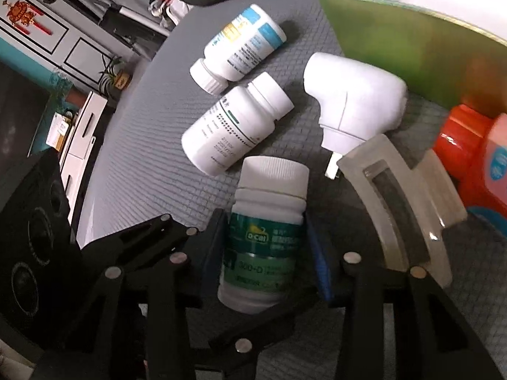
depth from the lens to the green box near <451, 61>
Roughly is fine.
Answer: The green box near <451, 61> sits about 8 cm away.
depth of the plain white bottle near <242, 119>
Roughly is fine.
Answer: The plain white bottle near <242, 119> sits about 15 cm away.
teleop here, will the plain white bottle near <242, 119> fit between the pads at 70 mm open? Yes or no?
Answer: yes
